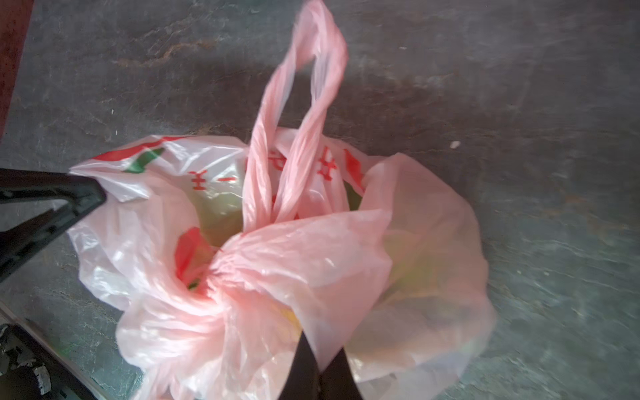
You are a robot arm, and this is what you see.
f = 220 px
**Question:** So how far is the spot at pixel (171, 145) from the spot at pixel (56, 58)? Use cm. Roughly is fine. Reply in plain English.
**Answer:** The segment joining the spot at pixel (171, 145) and the spot at pixel (56, 58) has a length of 41 cm.

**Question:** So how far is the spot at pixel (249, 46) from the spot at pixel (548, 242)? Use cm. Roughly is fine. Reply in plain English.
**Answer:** The segment joining the spot at pixel (249, 46) and the spot at pixel (548, 242) has a length of 34 cm.

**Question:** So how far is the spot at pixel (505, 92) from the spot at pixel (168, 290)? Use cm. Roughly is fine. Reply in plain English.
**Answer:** The segment joining the spot at pixel (505, 92) and the spot at pixel (168, 290) has a length of 28 cm.

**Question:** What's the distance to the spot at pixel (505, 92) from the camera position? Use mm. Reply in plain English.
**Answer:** From the viewpoint of this photo, the spot at pixel (505, 92) is 190 mm away.

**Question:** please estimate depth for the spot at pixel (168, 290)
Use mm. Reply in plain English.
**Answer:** The spot at pixel (168, 290) has a depth from the camera of 110 mm.

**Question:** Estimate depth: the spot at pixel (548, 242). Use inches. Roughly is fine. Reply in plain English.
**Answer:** The camera sees the spot at pixel (548, 242) at a depth of 7 in.

